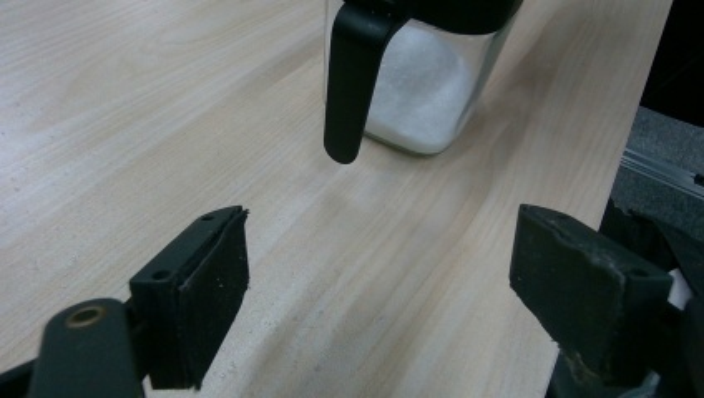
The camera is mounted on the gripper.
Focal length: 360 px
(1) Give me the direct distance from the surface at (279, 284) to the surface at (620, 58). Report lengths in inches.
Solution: Around 11 inches.
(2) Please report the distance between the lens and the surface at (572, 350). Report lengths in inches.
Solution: Around 3 inches.
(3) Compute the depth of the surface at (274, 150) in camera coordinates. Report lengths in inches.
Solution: Around 7 inches.
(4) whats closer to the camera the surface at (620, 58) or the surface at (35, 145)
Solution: The surface at (35, 145).
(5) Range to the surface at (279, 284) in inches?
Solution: Around 5 inches.
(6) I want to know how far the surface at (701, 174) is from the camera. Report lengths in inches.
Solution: Around 37 inches.
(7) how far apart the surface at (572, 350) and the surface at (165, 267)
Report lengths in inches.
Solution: Around 3 inches.
